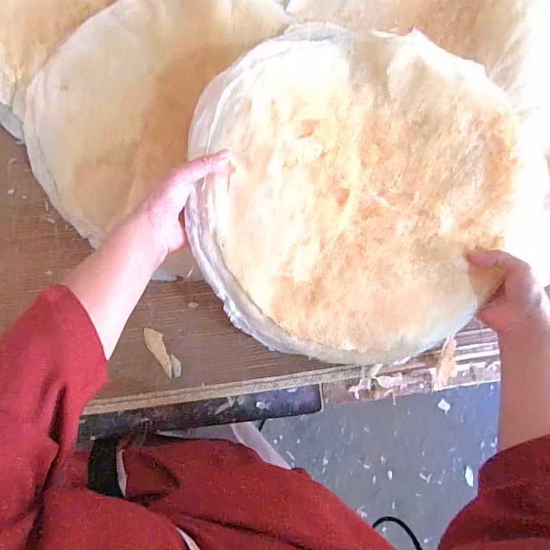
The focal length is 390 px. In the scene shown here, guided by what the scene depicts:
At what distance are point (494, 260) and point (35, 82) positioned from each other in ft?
1.890

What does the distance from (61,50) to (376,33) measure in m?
0.379

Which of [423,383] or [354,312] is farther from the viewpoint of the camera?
[423,383]

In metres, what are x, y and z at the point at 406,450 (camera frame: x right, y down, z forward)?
(0.440, 0.594, 1.296)

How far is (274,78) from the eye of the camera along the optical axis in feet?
1.393

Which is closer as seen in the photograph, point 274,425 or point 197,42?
point 197,42

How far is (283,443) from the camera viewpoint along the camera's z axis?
1247mm

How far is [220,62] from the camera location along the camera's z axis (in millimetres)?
491

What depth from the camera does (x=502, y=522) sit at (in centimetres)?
33.5

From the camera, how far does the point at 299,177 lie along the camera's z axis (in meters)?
0.424

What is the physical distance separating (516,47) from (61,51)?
557 mm

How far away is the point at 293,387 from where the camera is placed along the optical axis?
0.461 metres

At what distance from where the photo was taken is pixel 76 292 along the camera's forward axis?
1.022 feet

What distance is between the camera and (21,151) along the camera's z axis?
0.466 m

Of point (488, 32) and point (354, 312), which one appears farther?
point (488, 32)

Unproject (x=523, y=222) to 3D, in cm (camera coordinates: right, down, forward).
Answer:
(30.8, -6.4, 50.1)

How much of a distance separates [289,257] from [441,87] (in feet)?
0.854

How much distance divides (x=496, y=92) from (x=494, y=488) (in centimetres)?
42.3

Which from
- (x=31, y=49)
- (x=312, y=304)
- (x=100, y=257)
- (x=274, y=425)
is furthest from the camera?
(x=274, y=425)

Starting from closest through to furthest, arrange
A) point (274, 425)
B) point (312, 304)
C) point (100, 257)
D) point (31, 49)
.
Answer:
point (100, 257) < point (312, 304) < point (31, 49) < point (274, 425)

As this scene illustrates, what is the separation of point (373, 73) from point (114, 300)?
0.379m

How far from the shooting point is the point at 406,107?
0.462 metres

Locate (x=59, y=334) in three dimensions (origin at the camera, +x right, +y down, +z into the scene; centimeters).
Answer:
(-16.6, 4.6, 28.9)
